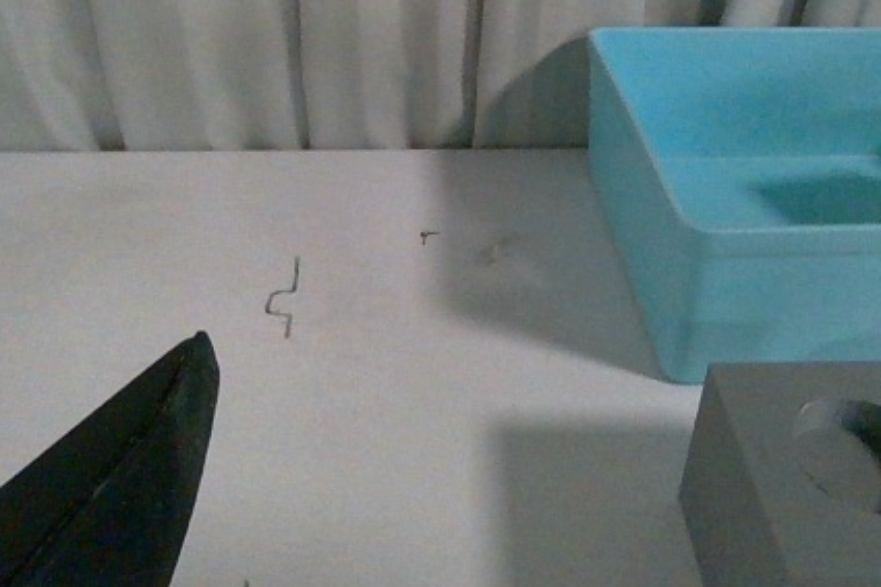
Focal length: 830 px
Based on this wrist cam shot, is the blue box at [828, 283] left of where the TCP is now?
No.

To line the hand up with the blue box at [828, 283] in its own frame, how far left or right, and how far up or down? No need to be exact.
The gripper should go 16 centimeters to the right and 16 centimeters down.

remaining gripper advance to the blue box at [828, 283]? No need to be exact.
Around 22 centimeters to go.

